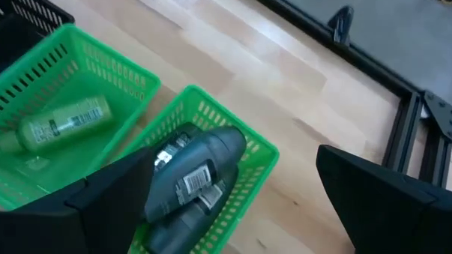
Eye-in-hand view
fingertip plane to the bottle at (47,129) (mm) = 110
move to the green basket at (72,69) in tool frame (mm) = left by 172, up by 13, forward by 173
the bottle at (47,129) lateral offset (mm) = left by 169
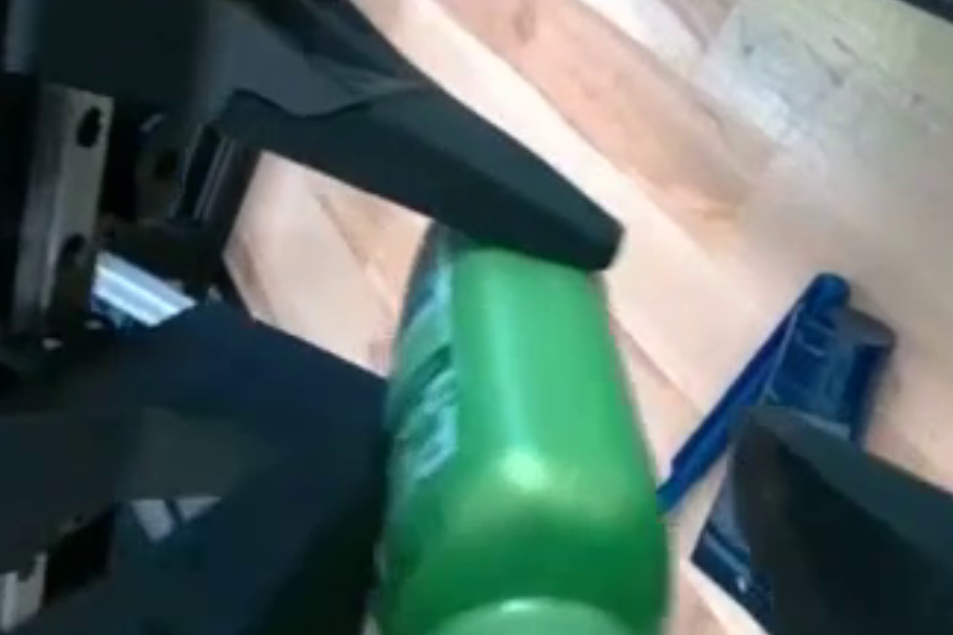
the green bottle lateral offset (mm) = left by 8
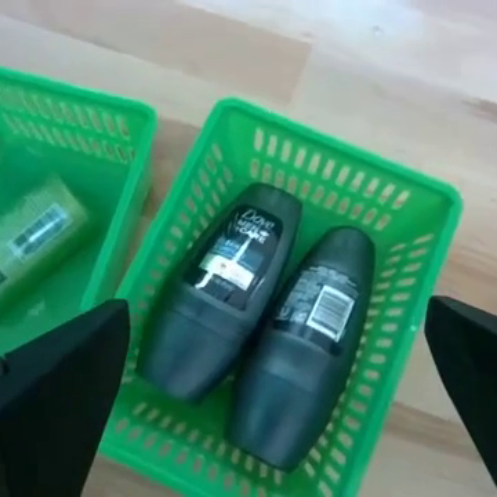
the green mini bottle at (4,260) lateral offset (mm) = left by 125
